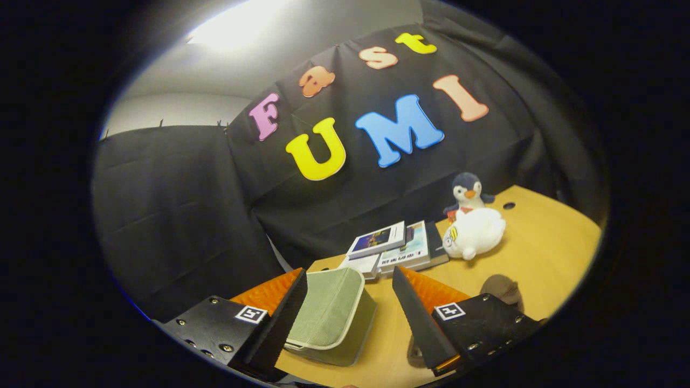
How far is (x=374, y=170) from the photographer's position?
2.828ft

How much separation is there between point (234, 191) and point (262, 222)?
1.113 feet

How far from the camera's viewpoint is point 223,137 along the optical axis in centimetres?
114.6

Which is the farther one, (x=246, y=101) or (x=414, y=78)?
(x=246, y=101)

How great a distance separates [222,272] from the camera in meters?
0.74

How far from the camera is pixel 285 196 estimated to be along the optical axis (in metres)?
1.07

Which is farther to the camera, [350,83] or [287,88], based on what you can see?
[287,88]

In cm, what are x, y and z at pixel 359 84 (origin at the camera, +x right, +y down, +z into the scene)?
(5.0, -72.6, 76.2)

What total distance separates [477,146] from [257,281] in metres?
1.49

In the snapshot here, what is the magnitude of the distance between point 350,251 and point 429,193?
1.596 ft

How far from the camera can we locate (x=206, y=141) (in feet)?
3.22

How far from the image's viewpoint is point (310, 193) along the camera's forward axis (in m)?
1.01

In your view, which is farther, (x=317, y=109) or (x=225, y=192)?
(x=225, y=192)

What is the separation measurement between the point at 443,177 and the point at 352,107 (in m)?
0.62

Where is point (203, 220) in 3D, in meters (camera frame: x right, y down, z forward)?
(-0.893, 0.139, 0.792)

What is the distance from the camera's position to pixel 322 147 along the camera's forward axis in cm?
92.1

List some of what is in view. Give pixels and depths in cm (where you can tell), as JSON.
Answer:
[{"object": "white plush toy", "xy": [474, 232], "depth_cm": 38.9}, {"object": "green fabric storage box", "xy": [331, 318], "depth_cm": 26.0}, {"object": "wooden table", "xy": [544, 253]}, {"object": "small penguin plush", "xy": [467, 193], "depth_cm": 47.5}]

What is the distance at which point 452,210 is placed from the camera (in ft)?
1.81
